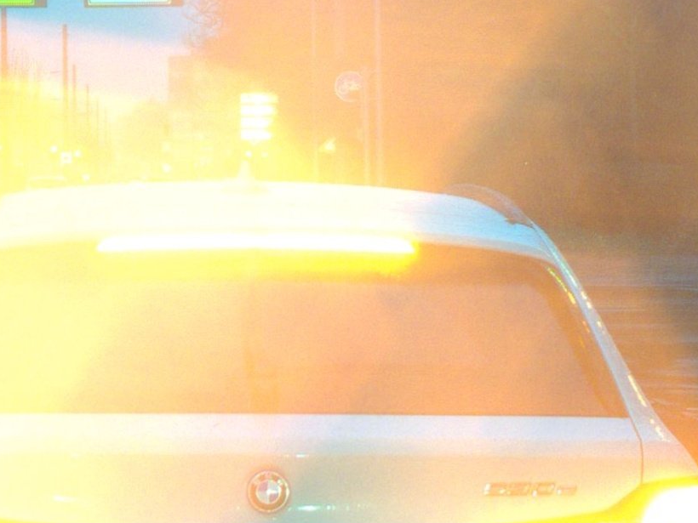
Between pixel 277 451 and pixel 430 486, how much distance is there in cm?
26

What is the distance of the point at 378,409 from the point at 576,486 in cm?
36

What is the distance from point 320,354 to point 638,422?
56 cm

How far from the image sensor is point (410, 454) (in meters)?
4.91

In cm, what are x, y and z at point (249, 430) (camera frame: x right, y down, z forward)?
(-17, 28, 488)

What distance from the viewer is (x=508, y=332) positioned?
495 centimetres

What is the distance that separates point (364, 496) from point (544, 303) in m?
0.44

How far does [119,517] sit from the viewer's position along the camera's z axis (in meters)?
4.87

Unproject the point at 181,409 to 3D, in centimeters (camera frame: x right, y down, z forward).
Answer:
(-28, 25, 489)

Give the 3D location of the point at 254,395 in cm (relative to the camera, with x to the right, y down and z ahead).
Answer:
(-16, 22, 491)

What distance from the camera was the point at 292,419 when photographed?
193 inches

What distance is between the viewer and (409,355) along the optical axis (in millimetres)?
4898

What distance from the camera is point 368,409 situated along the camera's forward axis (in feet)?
16.2

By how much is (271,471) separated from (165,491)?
0.18 meters

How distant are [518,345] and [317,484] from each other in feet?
1.33

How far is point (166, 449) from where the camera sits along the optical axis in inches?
192

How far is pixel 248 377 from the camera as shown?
4904 mm

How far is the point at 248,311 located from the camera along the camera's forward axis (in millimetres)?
4909
